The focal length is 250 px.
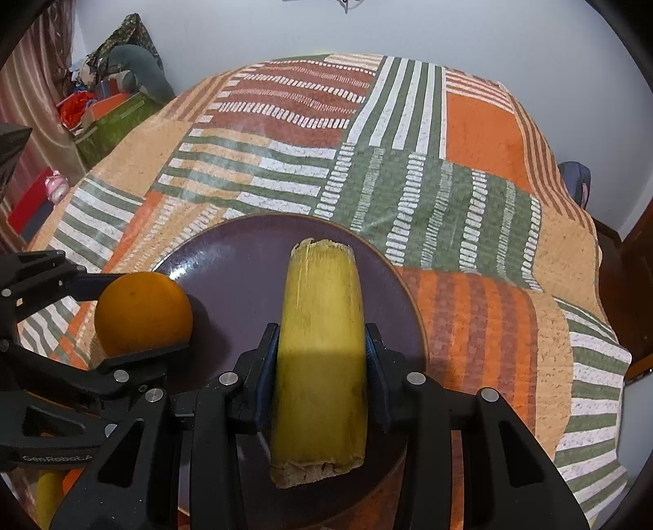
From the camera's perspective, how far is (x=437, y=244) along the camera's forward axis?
0.630 ft

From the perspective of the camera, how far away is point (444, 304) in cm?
14.0

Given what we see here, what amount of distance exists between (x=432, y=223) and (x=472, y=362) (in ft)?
0.400

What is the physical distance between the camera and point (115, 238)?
0.686ft

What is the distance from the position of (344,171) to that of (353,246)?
11.5 centimetres

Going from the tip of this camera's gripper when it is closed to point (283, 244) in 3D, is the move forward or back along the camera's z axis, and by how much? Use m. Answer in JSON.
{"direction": "forward", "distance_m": 0.030}

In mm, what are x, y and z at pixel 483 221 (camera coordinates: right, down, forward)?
(146, -44, 188)

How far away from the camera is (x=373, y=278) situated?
134 mm

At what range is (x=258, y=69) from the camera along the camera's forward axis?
0.286 meters

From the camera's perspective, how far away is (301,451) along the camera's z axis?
6.7cm

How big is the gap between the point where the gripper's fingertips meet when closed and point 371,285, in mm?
39

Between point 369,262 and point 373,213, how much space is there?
0.268ft

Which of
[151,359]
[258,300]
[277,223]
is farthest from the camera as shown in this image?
[277,223]

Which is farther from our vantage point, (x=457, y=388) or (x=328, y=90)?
(x=328, y=90)

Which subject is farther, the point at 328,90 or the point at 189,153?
the point at 328,90

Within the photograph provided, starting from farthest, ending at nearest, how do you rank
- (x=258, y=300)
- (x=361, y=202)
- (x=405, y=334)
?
(x=361, y=202) > (x=258, y=300) > (x=405, y=334)

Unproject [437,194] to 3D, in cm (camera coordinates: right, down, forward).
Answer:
(10.3, -6.6, 19.5)

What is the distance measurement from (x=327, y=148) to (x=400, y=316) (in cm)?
19.4

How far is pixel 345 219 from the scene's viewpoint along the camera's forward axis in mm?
209

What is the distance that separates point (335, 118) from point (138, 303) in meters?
0.265

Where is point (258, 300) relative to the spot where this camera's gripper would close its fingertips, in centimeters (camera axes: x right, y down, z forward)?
(-3.6, -1.9, 1.5)

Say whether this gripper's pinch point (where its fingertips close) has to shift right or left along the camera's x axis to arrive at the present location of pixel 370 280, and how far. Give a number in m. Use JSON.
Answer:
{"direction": "right", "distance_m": 0.026}

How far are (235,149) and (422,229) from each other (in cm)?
21.0

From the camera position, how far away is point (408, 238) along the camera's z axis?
0.642ft

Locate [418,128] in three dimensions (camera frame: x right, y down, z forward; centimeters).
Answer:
(10.9, -15.6, 22.9)

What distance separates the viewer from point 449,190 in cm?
19.3

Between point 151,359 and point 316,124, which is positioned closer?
point 151,359
